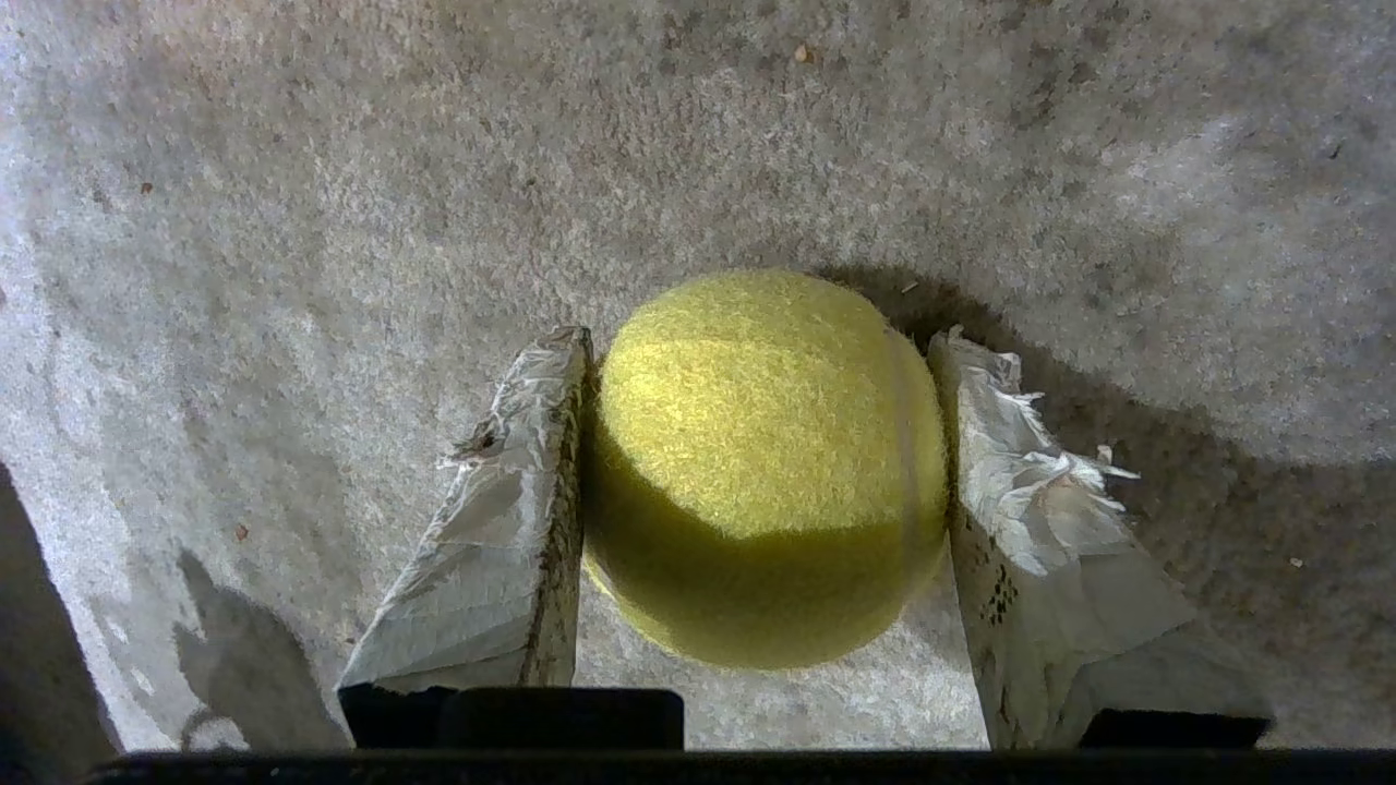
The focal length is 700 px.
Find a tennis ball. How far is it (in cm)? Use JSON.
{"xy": [763, 468], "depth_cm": 9.8}
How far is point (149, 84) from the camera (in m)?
0.214
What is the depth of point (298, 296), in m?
0.215
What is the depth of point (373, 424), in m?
0.220
